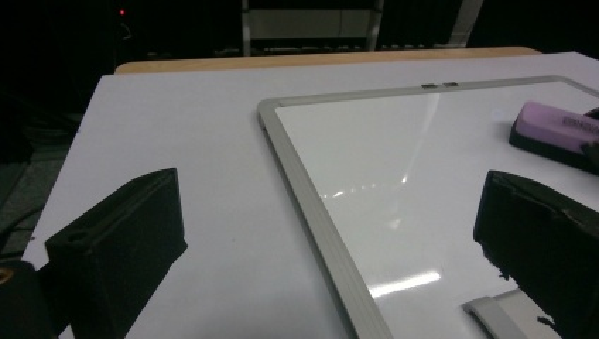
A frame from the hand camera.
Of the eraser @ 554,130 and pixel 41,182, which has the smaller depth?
the eraser @ 554,130
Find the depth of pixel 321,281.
about 18 centimeters
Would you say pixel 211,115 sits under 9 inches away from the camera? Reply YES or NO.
NO
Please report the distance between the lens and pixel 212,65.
about 46 centimeters
